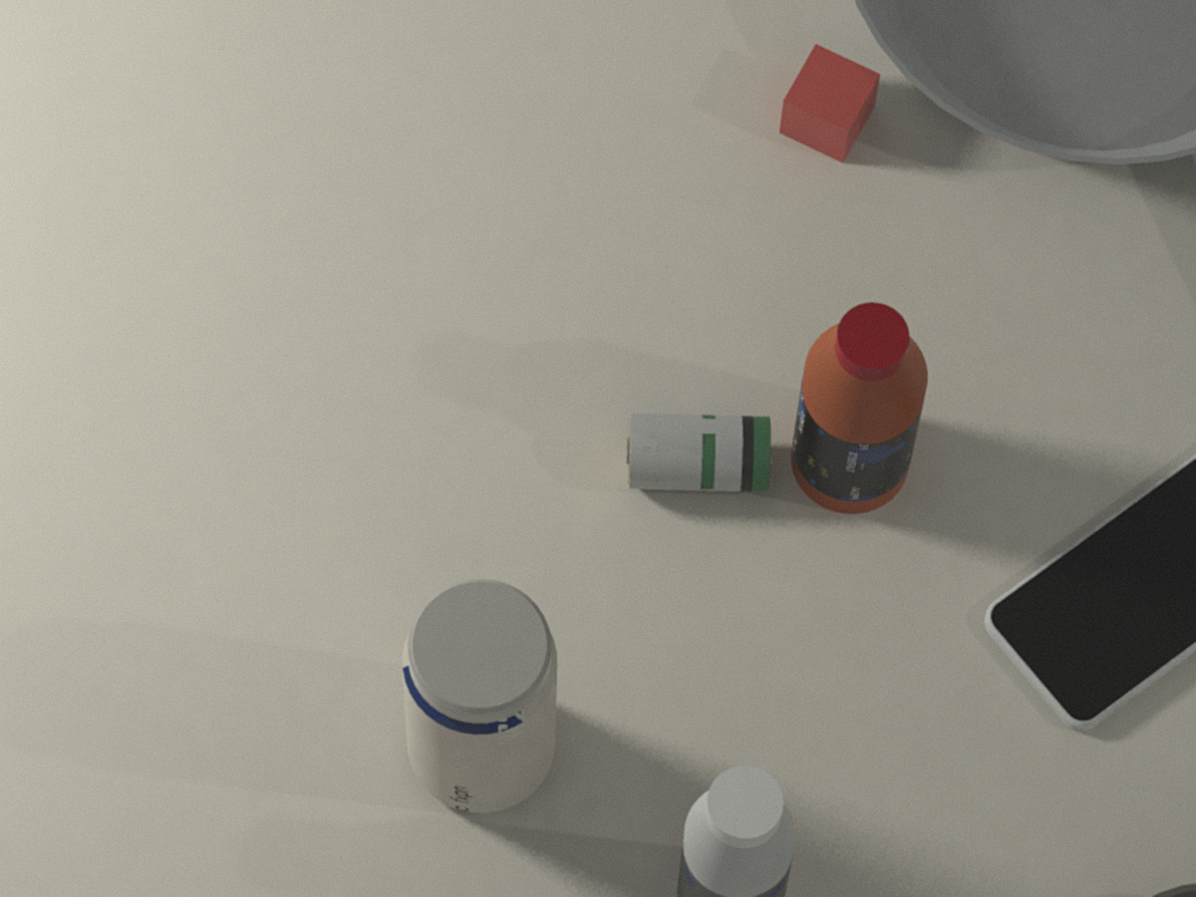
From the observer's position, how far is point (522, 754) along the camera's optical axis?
1.837 meters

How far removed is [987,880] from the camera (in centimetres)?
189.0

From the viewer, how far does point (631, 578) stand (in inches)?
76.33

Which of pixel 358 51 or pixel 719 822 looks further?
pixel 358 51

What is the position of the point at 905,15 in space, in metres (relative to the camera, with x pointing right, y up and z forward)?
(0.140, 0.198, 2.042)

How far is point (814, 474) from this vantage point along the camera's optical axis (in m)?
1.928

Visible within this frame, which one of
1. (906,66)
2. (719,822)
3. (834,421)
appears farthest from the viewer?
(906,66)

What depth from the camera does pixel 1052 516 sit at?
1954 mm

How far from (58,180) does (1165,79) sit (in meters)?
0.503

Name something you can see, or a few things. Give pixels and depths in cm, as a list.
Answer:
- battery (699,452): 192.8 cm

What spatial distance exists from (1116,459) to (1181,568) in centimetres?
6.0

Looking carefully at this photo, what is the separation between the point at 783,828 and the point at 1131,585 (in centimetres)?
23.9

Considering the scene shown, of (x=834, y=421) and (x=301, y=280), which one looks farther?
(x=301, y=280)

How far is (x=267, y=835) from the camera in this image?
1.891 meters

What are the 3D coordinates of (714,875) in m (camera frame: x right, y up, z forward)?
(0.046, -0.170, 1.784)

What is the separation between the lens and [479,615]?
5.887 feet

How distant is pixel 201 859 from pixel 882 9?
49.4 centimetres

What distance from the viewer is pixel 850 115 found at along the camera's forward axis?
1.991m
